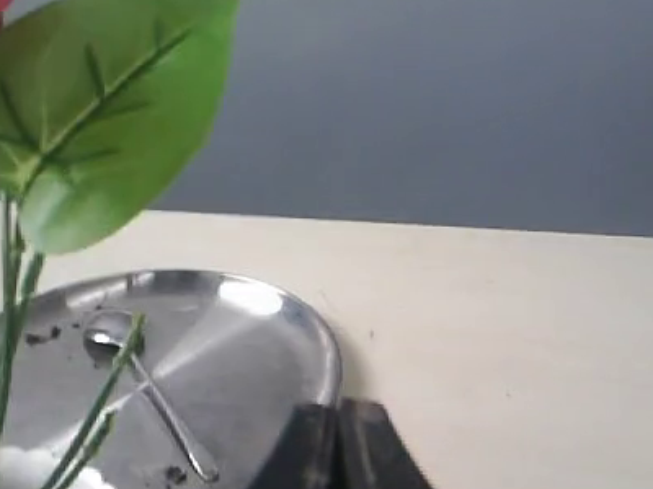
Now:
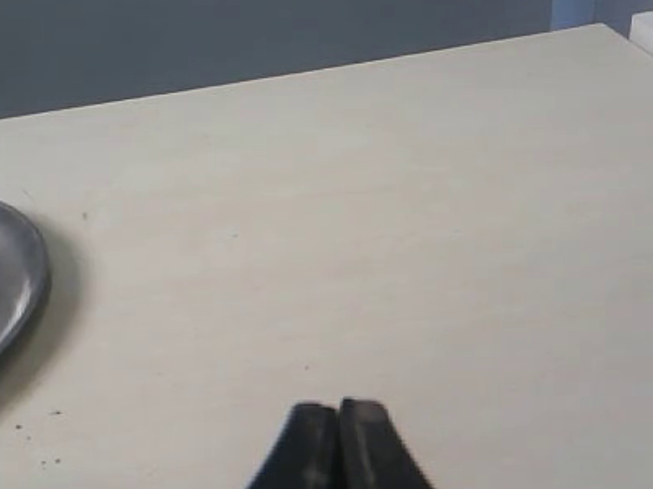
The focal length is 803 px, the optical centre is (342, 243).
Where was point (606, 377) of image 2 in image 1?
out of view
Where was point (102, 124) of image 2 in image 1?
[395, 245]
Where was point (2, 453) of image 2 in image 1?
out of view
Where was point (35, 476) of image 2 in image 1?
out of view
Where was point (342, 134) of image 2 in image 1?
[623, 312]
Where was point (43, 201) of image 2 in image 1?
[338, 309]
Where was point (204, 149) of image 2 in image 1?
[486, 294]
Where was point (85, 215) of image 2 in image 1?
[373, 334]
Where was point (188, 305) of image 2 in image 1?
[456, 454]
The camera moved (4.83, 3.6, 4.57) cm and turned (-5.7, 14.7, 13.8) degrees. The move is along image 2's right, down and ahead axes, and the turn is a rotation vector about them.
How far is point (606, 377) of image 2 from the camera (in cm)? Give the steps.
In image 1: out of view, so can't triangulate
Depth ≈ 35.3 cm
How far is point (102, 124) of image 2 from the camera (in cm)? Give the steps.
In image 1: (395, 245)
Lens distortion: small
Corrected for the turn = (395, 245) rotated by (5.7, -14.7, -13.8) degrees = (178, 177)
Shift in x = 178 - 102 = 76 px
Pixels from centre = 178 - 342 = -164 px
Depth = (focal length * move right - pixels from centre * move ahead) / shift = (803 * 4.83 - (-164) * 4.57) / 76 = (3878.49 - (-749.48)) / 76 = 4627.97 / 76 = 60.9 cm
